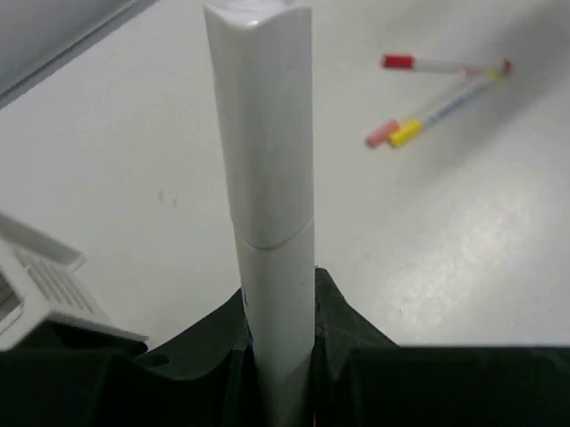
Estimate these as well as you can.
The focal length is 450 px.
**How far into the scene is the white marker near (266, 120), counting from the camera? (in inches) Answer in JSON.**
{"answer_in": 2.1}

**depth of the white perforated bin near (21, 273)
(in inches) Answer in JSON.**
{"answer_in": 11.0}

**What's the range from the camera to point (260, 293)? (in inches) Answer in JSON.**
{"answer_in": 2.8}

